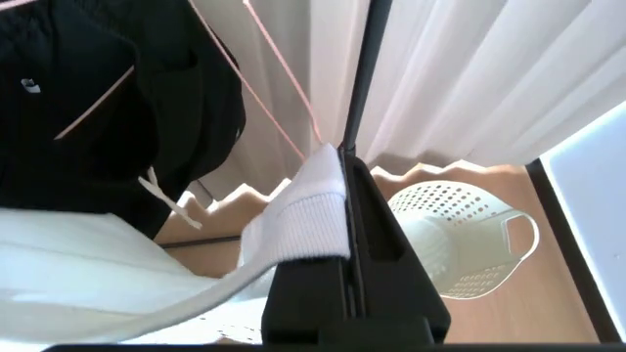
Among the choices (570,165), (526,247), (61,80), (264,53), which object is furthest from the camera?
(570,165)

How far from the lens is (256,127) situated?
990mm

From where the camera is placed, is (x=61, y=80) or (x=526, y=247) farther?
(x=526, y=247)

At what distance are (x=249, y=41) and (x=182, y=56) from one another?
0.28 metres

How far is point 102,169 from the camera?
406 mm

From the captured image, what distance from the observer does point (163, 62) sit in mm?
438

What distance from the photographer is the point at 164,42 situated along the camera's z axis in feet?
1.42

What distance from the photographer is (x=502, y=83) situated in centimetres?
87.9

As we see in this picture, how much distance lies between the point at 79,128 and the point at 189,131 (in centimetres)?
14.4

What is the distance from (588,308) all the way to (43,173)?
5.527ft

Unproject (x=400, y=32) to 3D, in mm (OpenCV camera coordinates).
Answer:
(194, -312, 684)

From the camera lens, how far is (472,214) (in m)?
1.19

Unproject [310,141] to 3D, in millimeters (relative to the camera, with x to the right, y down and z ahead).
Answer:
(0, -122, 1082)

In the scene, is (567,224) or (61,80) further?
(567,224)

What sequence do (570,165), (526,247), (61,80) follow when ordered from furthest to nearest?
(570,165)
(526,247)
(61,80)

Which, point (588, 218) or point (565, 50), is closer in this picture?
point (565, 50)

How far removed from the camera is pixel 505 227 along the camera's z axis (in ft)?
3.47

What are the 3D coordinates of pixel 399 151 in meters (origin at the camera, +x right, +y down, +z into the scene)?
(0.349, -0.103, 1.253)

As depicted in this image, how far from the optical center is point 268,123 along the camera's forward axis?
3.280ft

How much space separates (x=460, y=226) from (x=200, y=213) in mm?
1095

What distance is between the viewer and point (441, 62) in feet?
2.59

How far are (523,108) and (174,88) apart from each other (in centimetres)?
104.3

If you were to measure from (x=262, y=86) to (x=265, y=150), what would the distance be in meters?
0.33
